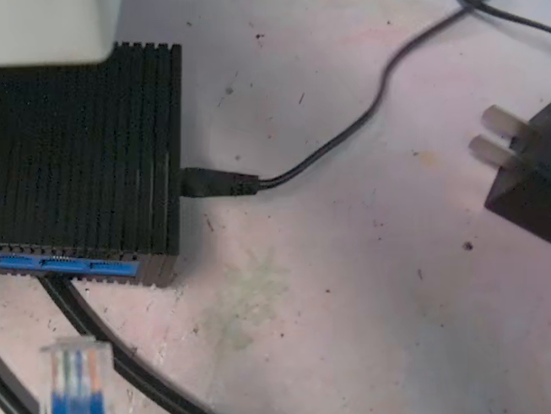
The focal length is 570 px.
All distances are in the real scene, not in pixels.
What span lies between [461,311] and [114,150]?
0.124 m

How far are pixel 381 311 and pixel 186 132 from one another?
87mm

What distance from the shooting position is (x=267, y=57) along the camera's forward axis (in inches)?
9.31

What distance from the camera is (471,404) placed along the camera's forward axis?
0.203 meters

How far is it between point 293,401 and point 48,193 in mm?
96

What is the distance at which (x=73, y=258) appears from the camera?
16.1cm

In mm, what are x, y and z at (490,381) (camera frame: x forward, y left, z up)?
(208, -63, -53)

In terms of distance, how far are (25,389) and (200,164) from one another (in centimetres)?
9.6

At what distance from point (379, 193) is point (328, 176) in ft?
0.059

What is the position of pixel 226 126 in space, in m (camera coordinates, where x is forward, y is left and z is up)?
(0.219, 0.019, 0.027)

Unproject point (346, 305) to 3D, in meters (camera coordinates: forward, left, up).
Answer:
(0.204, -0.021, -0.031)

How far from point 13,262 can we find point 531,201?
0.167m

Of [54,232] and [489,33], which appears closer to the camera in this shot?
[54,232]

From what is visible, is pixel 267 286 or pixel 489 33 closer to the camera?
pixel 267 286

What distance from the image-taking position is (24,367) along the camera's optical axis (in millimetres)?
161

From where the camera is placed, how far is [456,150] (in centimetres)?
24.2

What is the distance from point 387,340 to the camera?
0.666ft

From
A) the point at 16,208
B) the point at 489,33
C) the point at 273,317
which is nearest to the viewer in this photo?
the point at 16,208

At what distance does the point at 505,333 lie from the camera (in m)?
0.217

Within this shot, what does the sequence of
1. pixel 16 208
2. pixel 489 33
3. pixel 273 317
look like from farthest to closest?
pixel 489 33 > pixel 273 317 > pixel 16 208

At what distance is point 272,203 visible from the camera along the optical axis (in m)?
0.211

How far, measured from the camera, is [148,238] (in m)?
0.160
